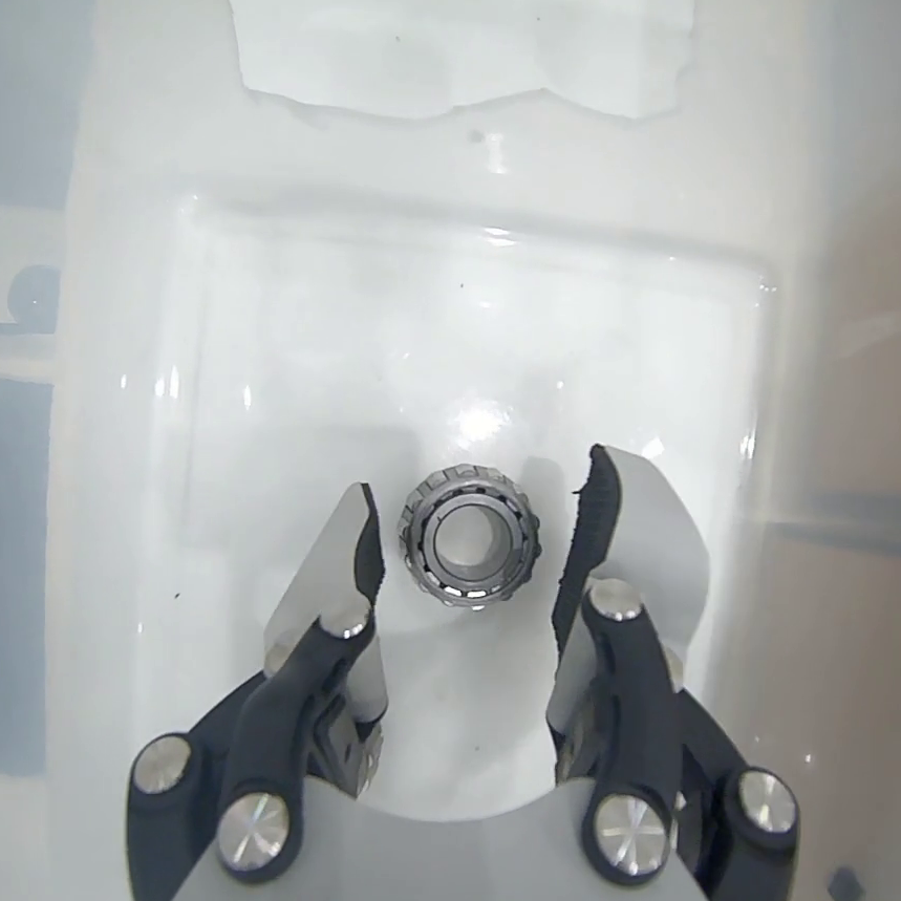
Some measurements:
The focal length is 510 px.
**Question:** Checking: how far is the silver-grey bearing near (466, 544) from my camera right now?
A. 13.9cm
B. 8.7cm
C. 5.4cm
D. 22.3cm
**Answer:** A

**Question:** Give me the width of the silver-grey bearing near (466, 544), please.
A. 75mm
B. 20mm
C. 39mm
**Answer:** C

